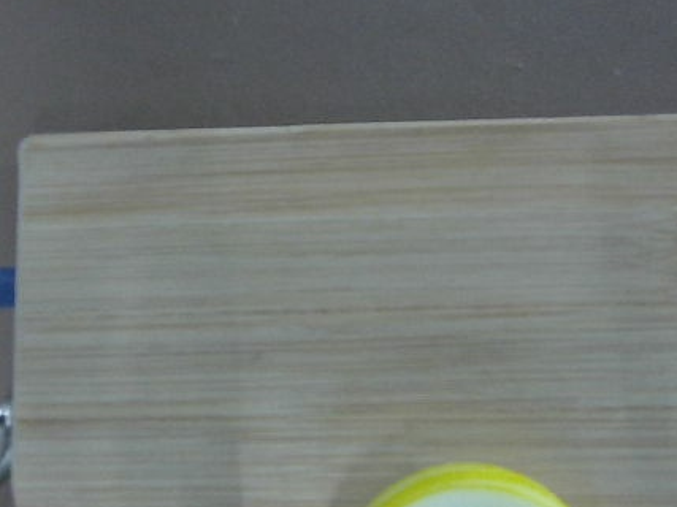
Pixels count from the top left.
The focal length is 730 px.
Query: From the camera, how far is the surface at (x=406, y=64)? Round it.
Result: 19 centimetres or so.
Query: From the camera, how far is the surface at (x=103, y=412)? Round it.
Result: 18 centimetres or so.
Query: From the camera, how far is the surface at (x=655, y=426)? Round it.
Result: 17 centimetres or so.
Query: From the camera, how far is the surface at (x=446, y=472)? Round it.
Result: 16 centimetres or so.
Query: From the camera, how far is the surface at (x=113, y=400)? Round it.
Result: 18 centimetres or so.
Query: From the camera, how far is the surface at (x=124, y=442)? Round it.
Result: 18 centimetres or so.
